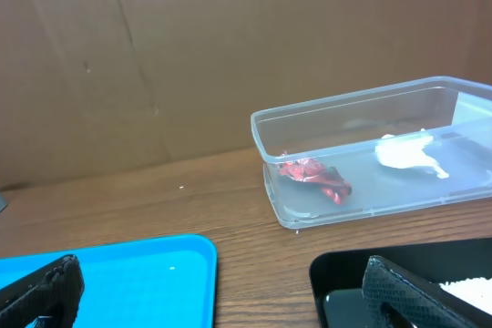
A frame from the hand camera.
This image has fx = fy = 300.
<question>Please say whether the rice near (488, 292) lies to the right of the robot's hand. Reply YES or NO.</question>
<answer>YES</answer>
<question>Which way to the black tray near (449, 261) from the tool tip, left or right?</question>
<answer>Hmm, right.</answer>
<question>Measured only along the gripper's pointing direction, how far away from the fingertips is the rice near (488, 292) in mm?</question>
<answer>112 mm ahead.</answer>
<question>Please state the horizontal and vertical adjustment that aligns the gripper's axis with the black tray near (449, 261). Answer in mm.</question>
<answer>The gripper should go 203 mm right and 117 mm down.</answer>
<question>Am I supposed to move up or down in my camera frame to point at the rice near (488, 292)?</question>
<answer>Nudge it down.</answer>
